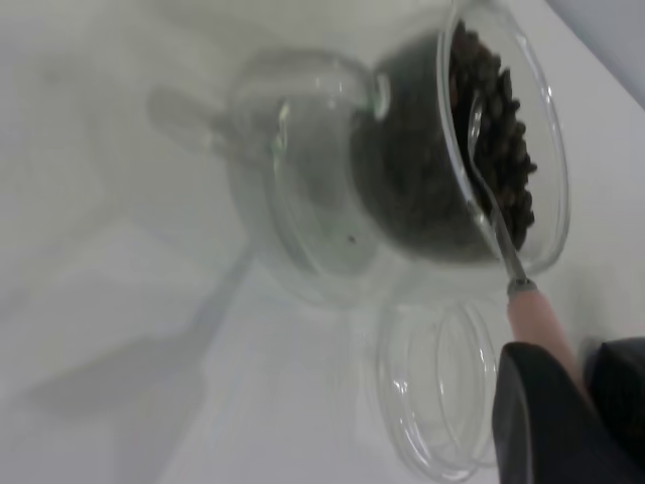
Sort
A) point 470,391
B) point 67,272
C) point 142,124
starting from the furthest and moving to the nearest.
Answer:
point 470,391, point 142,124, point 67,272

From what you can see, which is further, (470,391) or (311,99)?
(470,391)

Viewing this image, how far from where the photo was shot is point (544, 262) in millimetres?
407

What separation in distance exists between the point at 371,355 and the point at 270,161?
0.090 meters

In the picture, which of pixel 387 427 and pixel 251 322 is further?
pixel 387 427

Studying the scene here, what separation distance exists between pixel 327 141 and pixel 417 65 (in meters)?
0.062

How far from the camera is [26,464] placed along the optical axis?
0.149m

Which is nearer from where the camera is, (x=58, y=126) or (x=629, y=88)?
(x=58, y=126)

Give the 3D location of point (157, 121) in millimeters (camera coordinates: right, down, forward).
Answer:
(-53, -40, 192)

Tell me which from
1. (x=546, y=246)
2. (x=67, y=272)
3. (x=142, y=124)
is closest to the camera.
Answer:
(x=67, y=272)

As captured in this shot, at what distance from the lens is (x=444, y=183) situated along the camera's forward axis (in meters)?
0.194

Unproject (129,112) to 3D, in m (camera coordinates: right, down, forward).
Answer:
(-0.059, -0.041, 0.185)

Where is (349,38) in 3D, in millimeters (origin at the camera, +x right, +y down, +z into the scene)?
(9, -96, 284)

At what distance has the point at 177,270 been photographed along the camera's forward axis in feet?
0.621

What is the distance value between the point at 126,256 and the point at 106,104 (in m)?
0.045

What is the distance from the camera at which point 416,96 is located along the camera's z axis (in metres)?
0.197

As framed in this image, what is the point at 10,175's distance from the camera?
0.512 feet

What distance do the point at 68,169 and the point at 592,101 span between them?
0.513 meters

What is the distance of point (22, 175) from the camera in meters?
0.158

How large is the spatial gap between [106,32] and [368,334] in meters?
0.147

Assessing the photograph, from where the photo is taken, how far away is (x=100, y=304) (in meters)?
0.169

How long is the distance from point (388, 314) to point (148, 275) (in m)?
0.119

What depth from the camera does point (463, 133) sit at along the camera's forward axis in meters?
0.199
